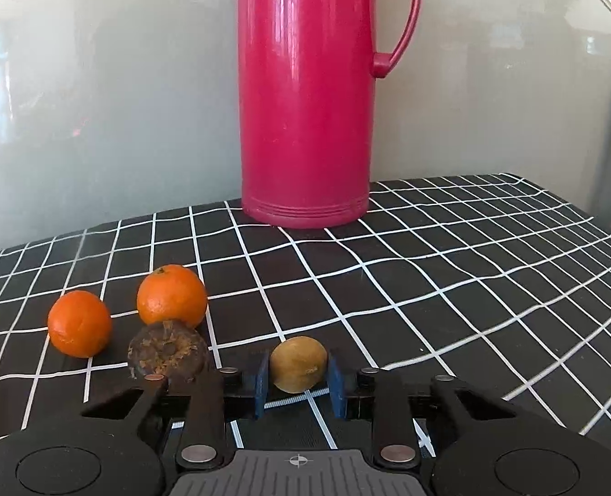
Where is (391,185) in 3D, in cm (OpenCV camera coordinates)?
(10.9, -8.0, 41.7)

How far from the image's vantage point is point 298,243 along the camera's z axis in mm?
283

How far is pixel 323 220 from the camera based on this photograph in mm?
306

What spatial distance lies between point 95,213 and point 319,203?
259 millimetres

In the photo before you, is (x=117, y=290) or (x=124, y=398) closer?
(x=124, y=398)

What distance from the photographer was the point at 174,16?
10.97 inches

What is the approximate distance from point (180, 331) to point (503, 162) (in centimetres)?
59.2

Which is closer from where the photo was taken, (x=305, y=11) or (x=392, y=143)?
(x=305, y=11)

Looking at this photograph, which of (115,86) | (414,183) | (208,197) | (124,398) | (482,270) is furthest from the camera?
(414,183)

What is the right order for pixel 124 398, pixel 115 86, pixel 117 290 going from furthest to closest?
pixel 115 86
pixel 117 290
pixel 124 398

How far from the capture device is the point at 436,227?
12.52 inches

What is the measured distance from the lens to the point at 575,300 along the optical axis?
0.707 ft

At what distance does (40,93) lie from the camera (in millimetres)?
256

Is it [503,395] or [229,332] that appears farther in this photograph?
[229,332]

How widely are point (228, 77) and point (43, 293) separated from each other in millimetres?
283

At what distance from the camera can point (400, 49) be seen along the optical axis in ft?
0.85

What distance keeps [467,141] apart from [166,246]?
0.46 metres

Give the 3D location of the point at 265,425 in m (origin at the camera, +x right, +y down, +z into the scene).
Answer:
(-0.018, 0.080, 0.137)

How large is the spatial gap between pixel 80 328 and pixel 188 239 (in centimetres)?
14.8

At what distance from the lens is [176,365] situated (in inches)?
5.52

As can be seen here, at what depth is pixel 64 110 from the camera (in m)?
0.28

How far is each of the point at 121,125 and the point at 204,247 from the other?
0.591ft

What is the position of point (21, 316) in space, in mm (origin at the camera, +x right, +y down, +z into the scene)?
(-216, 47, 187)
